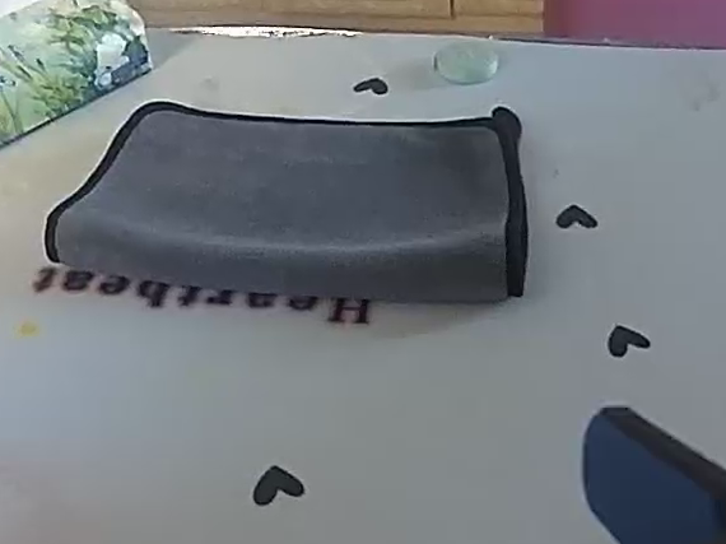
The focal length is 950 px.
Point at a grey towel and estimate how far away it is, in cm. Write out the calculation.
Position in the image: (232, 201)
Opposite edges: (69, 198), (524, 206)
Span in the image = sqrt((524 - 69)^2 + (206 - 198)^2) = 455 px
True span ≈ 30.6 cm
Distance = focal length * true span / span in the image = 950 * 30.6 / 455 = 63.9 cm
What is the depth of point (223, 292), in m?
0.588
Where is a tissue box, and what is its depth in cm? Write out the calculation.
Position in the image: (75, 47)
Opposite edges: (10, 13), (61, 115)
Span in the image = sqrt((61 - 10)^2 + (115 - 13)^2) = 114 px
True span ≈ 9.5 cm
Distance = focal length * true span / span in the image = 950 * 9.5 / 114 = 79.2 cm
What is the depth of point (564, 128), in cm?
70.9
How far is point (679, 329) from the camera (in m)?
0.524
